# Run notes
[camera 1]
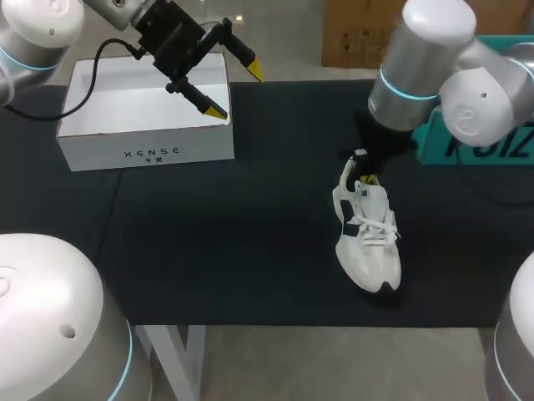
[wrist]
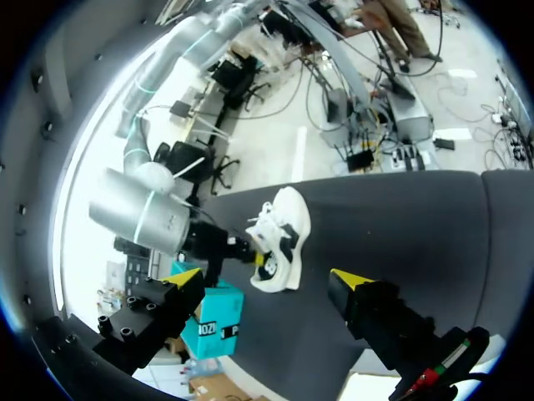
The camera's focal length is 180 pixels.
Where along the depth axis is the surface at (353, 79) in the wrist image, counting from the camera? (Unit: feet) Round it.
2
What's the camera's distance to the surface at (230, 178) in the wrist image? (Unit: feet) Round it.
8
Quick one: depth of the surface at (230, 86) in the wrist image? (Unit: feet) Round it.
9
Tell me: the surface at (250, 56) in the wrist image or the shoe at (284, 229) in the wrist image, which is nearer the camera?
shoe at (284, 229) in the wrist image
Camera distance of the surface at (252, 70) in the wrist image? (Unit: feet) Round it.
9
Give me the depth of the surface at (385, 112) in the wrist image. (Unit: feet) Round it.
3
